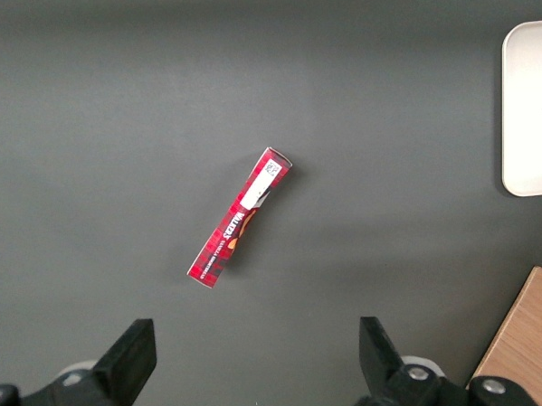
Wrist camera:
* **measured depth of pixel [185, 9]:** 52.1 cm.
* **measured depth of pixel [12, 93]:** 54.8 cm.
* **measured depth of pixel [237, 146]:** 55.0 cm.
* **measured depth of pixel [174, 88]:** 54.0 cm.
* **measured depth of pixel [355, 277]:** 58.2 cm.
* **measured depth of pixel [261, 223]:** 56.9 cm.
